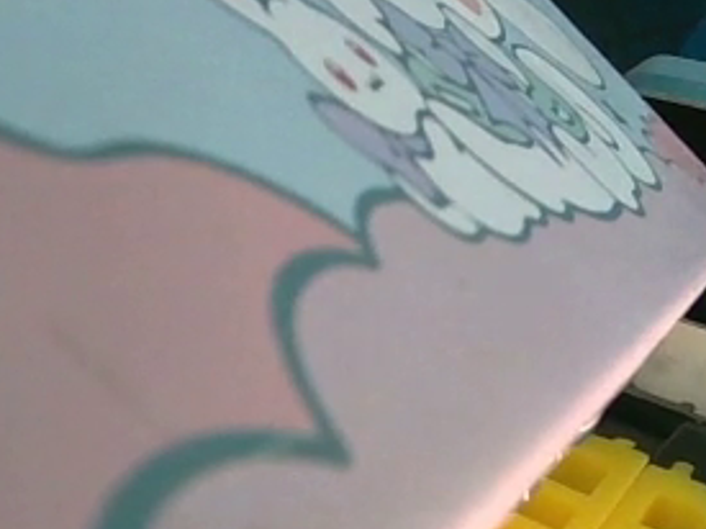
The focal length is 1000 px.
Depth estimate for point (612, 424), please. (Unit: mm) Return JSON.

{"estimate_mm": 184}

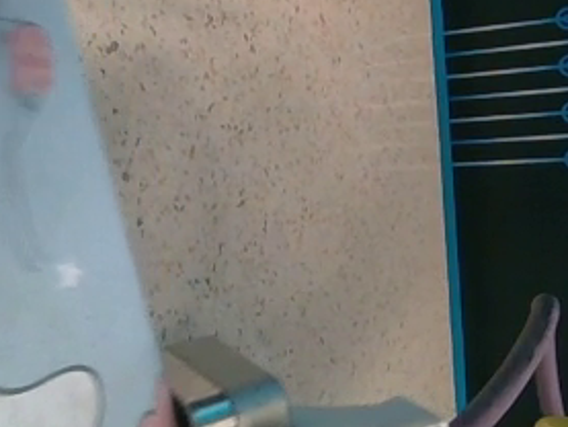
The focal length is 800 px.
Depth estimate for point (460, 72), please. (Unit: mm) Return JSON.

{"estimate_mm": 677}

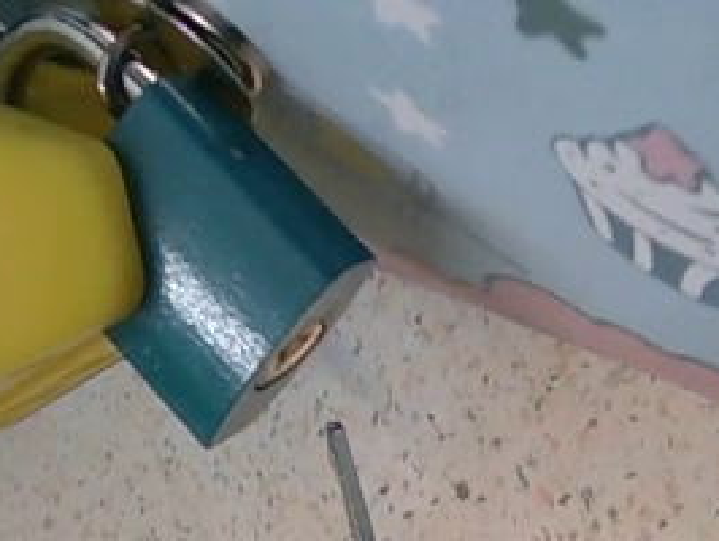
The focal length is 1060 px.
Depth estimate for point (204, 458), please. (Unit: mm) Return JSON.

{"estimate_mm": 273}

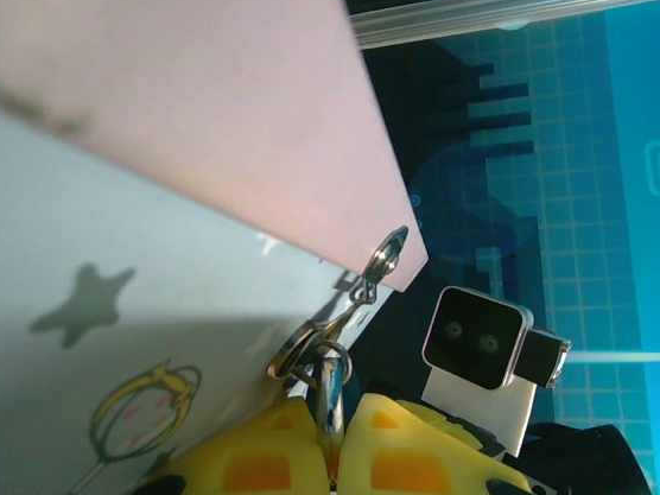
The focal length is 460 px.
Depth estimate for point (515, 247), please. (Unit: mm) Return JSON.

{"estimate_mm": 640}

